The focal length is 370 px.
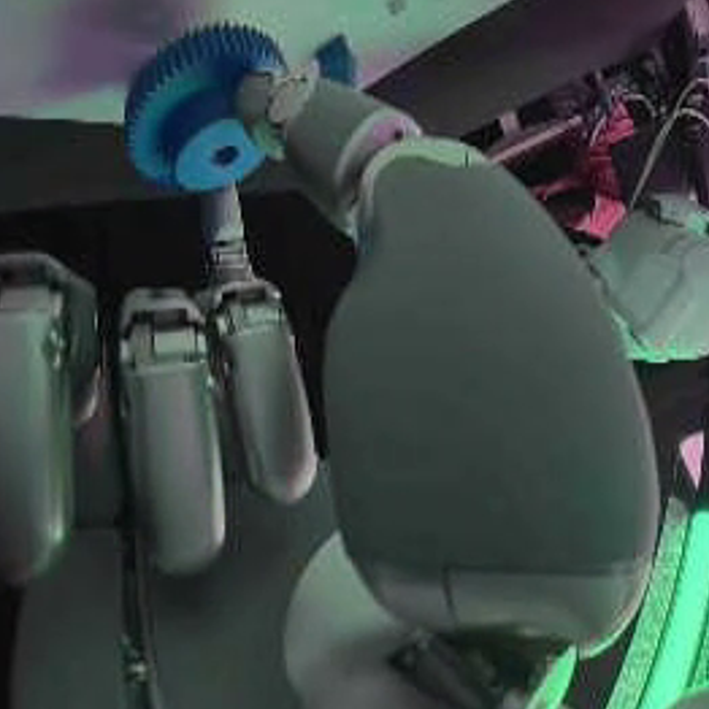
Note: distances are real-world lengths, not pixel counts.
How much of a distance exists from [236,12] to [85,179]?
0.160 metres

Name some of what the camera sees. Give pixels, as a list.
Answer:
- blue gear (201, 109)

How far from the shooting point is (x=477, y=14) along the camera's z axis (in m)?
0.192

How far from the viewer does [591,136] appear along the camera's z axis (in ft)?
3.542

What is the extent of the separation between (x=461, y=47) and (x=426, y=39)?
0.055 metres

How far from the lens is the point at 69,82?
0.105 meters

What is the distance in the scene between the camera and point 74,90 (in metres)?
0.111

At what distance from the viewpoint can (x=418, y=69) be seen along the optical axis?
252mm

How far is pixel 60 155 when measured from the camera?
0.154 metres

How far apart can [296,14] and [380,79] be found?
130mm

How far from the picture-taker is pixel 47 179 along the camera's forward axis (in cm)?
16.9

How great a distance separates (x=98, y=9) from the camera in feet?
0.265

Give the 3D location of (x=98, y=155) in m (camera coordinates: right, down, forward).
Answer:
(-0.161, -0.093, 0.176)

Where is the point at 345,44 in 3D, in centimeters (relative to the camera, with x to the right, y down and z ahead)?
(-0.3, -13.7, 17.0)

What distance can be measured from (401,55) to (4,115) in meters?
0.244
